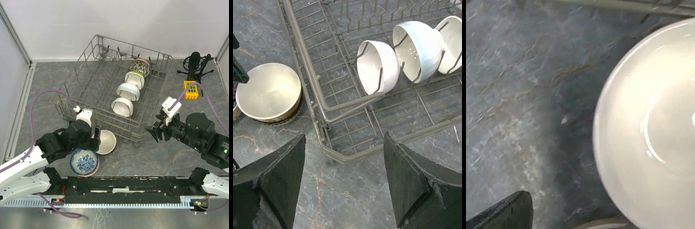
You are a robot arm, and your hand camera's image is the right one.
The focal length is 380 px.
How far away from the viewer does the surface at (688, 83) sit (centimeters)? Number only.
22
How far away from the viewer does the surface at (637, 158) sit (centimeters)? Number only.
21
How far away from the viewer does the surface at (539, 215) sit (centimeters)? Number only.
27
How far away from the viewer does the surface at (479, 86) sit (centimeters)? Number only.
27
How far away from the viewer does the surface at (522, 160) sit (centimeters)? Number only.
27
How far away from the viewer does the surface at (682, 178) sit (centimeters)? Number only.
23
